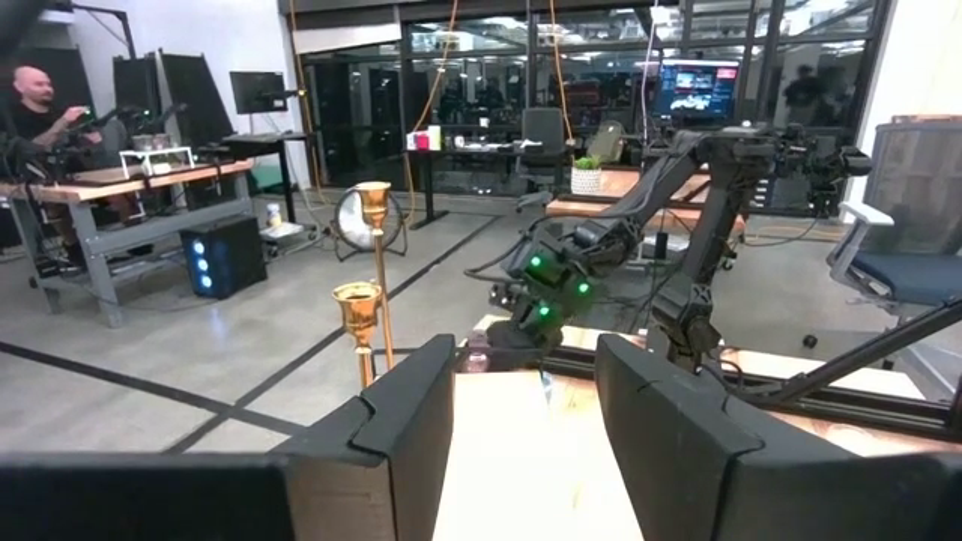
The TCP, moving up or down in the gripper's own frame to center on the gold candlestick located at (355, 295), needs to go 0.067 m down.
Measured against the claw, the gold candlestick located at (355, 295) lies left.
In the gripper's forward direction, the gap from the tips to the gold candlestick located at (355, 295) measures 0.201 m.
